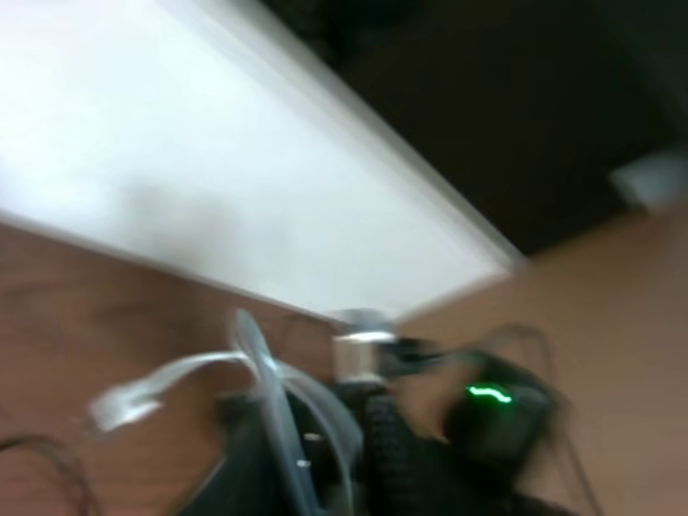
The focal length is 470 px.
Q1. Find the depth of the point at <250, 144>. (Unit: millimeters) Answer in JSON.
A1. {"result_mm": 538}

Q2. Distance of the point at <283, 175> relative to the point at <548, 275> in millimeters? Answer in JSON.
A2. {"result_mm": 600}

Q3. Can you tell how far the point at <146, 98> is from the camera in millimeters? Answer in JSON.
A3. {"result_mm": 448}

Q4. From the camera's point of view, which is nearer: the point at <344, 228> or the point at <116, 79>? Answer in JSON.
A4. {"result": "point at <116, 79>"}

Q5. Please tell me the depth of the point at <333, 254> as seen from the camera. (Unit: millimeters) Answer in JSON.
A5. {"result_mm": 796}

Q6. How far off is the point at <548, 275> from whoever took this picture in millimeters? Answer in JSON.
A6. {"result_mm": 929}

